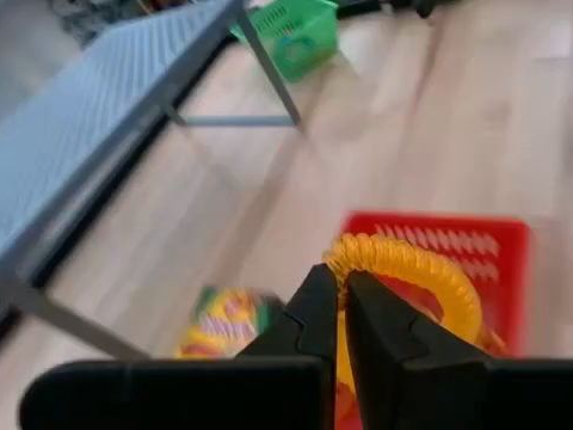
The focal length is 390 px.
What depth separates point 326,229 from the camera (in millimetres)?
348

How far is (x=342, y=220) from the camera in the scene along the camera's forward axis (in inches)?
13.69

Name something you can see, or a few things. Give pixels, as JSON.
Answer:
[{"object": "yellow-orange rubber band", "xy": [404, 274]}]

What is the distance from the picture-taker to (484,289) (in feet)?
0.82

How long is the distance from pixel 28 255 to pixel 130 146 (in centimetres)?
36.9

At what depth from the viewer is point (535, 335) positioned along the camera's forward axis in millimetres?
226

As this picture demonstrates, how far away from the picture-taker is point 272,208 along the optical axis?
398mm

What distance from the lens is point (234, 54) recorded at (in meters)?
0.68

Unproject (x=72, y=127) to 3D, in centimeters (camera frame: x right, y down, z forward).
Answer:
(-17.6, -7.2, 32.5)

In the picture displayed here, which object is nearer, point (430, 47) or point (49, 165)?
point (49, 165)

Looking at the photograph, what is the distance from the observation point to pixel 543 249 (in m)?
0.25

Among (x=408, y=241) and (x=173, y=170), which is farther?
(x=173, y=170)

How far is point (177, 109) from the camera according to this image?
0.64 m

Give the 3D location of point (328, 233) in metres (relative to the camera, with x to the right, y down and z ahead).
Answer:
(0.038, 0.017, 0.345)

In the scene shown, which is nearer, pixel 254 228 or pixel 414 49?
pixel 254 228

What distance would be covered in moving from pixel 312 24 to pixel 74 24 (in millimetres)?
3187

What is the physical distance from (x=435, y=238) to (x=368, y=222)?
0.148ft
